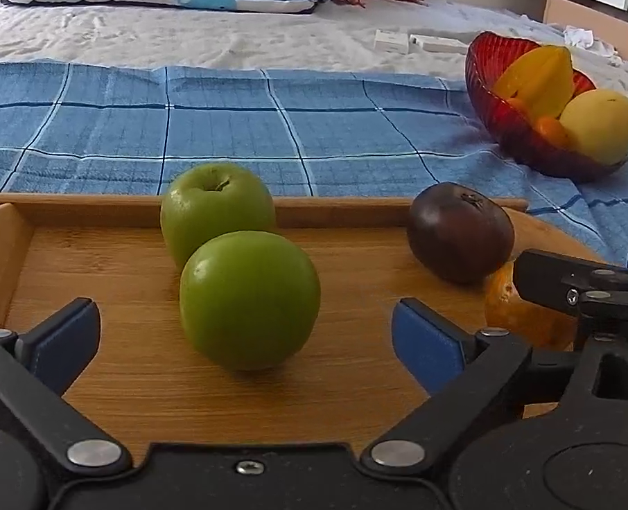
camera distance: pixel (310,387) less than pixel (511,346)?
no
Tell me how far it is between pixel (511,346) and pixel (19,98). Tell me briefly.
488mm
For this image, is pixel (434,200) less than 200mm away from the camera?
no
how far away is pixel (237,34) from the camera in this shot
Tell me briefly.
Close to 786mm.
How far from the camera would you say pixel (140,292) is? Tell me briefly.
It's roughly 252mm from the lens.
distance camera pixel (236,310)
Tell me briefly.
Looks like 196mm.
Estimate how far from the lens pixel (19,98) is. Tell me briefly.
It's about 425mm away.
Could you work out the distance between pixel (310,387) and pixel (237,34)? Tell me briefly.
Roughly 710mm.
